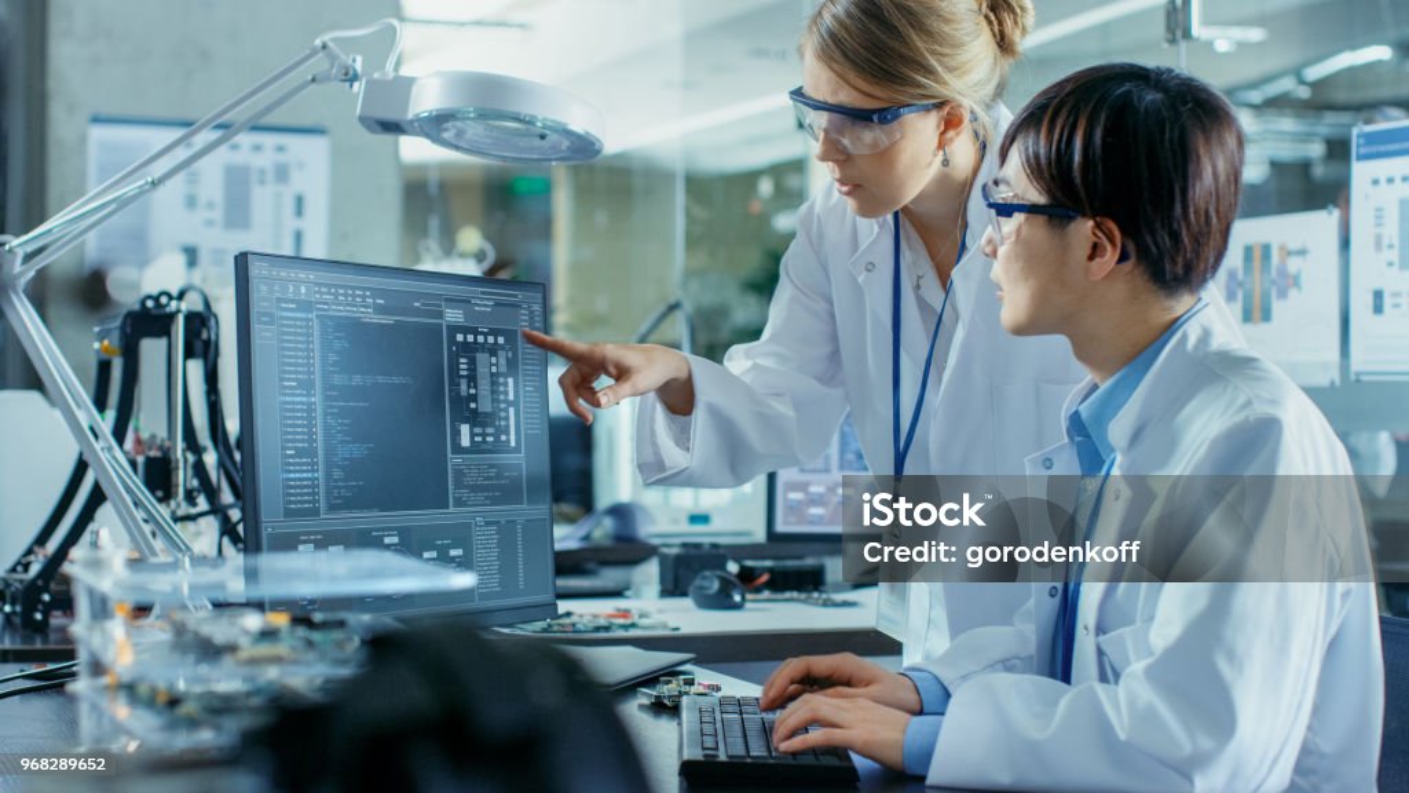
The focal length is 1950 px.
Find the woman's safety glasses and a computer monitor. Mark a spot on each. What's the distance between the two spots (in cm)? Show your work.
Woman's safety glasses: pixel (853, 121), depth ≈ 250.1 cm
Computer monitor: pixel (399, 426), depth ≈ 230.1 cm
Difference in the image plane ≈ 67.1 cm
Depth difference = 250.1 - 230.1 = 20.0 cm
Straight-line distance = √(difference in the image plane² + depth difference²) = √(67.1² + 20.0²) = 70.0 cm
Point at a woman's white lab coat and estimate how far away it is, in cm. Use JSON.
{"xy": [857, 379], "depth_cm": 281.1}
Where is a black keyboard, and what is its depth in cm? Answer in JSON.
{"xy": [750, 746], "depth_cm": 200.7}
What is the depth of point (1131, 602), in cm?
203.9
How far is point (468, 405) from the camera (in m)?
2.38
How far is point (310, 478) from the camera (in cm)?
221.9
